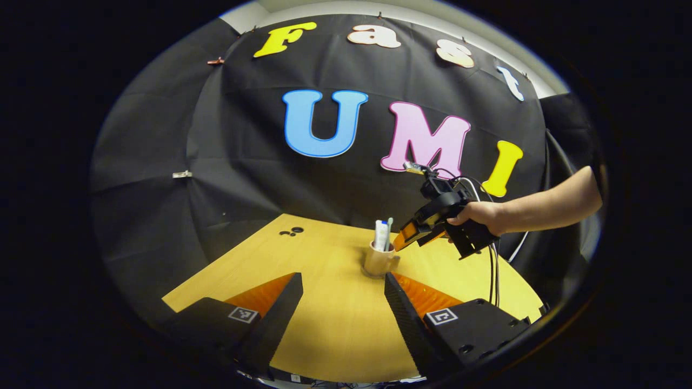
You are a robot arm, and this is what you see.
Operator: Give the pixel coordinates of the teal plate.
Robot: I don't see a teal plate.
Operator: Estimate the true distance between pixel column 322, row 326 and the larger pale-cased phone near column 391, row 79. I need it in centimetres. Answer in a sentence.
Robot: I can't find the larger pale-cased phone in this picture.
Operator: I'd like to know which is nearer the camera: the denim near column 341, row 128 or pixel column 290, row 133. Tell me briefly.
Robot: I can't tell, because I don't see any denim.
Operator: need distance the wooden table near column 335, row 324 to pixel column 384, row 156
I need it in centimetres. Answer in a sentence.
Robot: In the real scene, the wooden table near column 335, row 324 and pixel column 384, row 156 are separated by 62.2 centimeters, point to point.
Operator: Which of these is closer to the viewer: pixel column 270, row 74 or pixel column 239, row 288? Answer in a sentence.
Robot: Comparing pixel column 270, row 74 with pixel column 239, row 288, the nearer to the camera is pixel column 239, row 288.
